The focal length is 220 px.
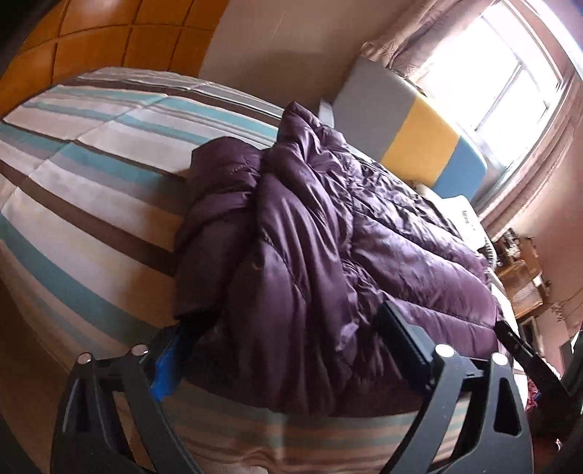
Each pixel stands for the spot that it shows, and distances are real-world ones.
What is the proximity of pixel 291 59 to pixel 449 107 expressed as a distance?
3.736 ft

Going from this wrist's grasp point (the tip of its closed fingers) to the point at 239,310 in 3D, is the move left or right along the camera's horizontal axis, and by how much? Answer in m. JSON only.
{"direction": "left", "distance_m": 0.019}

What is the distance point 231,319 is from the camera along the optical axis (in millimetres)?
81

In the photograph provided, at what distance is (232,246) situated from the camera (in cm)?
9.9

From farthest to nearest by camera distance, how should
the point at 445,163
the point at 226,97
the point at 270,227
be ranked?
the point at 445,163
the point at 226,97
the point at 270,227

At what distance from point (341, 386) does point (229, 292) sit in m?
0.064

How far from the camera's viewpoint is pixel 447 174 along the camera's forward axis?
1082 mm

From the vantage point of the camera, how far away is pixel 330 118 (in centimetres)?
67.2

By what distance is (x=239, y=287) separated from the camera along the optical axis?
0.283 feet

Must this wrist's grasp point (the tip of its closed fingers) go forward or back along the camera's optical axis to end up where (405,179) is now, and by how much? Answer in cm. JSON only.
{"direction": "forward", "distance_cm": 99.3}

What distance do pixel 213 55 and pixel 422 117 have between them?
142.3cm

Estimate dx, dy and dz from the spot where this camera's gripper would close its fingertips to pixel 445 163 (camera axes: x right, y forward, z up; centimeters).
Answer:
(91.8, 91.7, 50.6)

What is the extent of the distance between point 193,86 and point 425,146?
1.187 meters

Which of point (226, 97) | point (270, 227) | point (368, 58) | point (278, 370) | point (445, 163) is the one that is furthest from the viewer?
point (445, 163)

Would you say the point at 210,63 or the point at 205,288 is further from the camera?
the point at 210,63

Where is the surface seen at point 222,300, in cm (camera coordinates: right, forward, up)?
(-2.8, 8.8, -2.4)

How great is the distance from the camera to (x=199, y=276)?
9.5 centimetres

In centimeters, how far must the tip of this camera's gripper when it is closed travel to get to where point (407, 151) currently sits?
123.2

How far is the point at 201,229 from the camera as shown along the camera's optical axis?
4.25 inches

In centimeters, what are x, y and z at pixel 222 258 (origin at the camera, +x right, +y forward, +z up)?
(-3.0, 9.6, -0.7)

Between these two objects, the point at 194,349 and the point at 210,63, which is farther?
the point at 210,63

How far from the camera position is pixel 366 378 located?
3.32 inches

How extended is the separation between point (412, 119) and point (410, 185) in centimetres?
38.2

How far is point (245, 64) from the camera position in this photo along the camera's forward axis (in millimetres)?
1143

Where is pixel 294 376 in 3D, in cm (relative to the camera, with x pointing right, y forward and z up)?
(0.2, 7.9, -5.4)

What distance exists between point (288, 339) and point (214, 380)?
0.037 meters
